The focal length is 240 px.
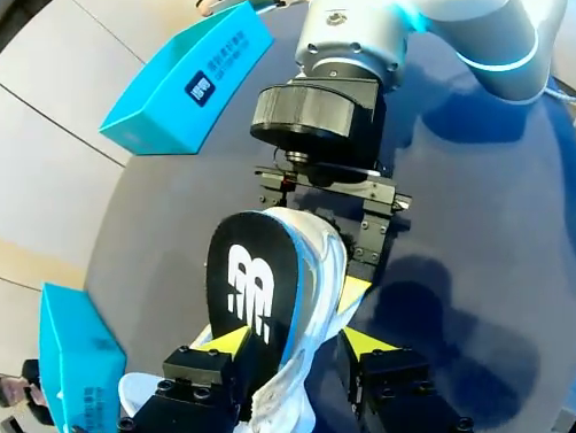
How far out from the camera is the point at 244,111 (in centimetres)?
40.9

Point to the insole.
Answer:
[255, 288]

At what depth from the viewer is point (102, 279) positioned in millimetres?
438

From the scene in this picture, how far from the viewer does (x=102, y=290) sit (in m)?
0.426

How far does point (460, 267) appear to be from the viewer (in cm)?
18.9

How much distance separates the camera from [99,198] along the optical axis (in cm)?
137.5

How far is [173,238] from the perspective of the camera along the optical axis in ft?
1.193

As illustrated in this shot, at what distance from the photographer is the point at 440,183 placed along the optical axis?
0.228 meters

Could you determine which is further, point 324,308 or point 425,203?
point 425,203

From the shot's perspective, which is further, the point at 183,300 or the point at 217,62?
the point at 217,62

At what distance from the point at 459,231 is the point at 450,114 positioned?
6.55 inches

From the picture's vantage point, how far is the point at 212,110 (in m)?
0.421

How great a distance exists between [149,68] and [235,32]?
11.65 inches

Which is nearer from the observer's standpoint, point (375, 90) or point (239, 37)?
point (375, 90)

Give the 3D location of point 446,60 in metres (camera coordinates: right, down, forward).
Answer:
(0.266, -0.278, 0.285)

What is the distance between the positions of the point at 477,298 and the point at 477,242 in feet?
0.183

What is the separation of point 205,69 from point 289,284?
428 mm

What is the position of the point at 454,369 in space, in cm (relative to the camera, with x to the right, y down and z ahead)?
(15.7, 14.0, 15.3)
